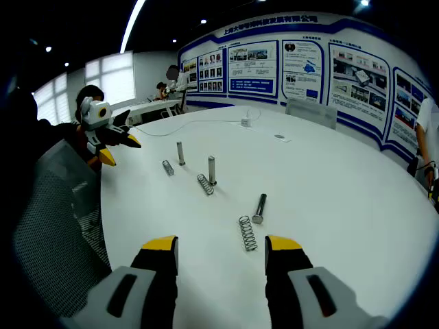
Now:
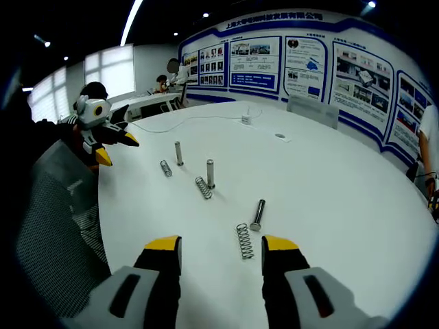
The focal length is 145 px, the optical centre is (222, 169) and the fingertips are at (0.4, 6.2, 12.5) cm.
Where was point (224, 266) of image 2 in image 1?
[226, 263]
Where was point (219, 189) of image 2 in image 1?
[220, 186]
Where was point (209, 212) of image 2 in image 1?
[210, 208]
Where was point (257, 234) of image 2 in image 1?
[260, 227]
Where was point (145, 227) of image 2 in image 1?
[146, 224]
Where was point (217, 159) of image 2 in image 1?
[218, 158]
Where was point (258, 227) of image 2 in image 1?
[260, 220]
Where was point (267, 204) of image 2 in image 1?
[268, 199]
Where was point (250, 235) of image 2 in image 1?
[253, 227]
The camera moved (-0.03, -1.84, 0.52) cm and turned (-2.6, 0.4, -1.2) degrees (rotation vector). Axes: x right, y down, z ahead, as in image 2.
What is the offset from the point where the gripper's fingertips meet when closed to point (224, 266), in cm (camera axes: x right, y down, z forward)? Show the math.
In image 1: (226, 263)
Lens distortion: too large to triangulate
Depth ≈ 15.3 cm
Right of the camera ≈ 0.3 cm
Down from the camera ≈ 12.4 cm
From the fingertips = (right, down, depth) − fingertips = (0.3, 12.4, 15.3) − (0.4, 6.2, 12.5) = (-0.1, 6.2, 2.8) cm
Between the fingers? no
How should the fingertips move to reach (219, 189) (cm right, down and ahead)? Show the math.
In image 1: (220, 186)
Lens distortion: small
With the camera's turn undone = (220, 186) rotated by (2.6, -0.4, 1.2) degrees = (219, 179)
Disparity in y = 179 − 189 = -10 px
Pixels from centre = 179 − 169 = 10 px
Depth = (focal length × move down − pixels from centre × move ahead) ÷ disparity = (145 × (-1.84) − 10 × 0.52) ÷ (-10) = (-266.8 − 5.2) ÷ (-10) = -272 ÷ (-10) = 27.2 cm
Right of the camera ≈ -0.4 cm
Down from the camera ≈ 3.8 cm
From the fingertips = (right, down, depth) − fingertips = (-0.4, 3.8, 27.2) − (0.4, 6.2, 12.5) = (-0.8, -2.4, 14.7) cm
Between the fingers? no
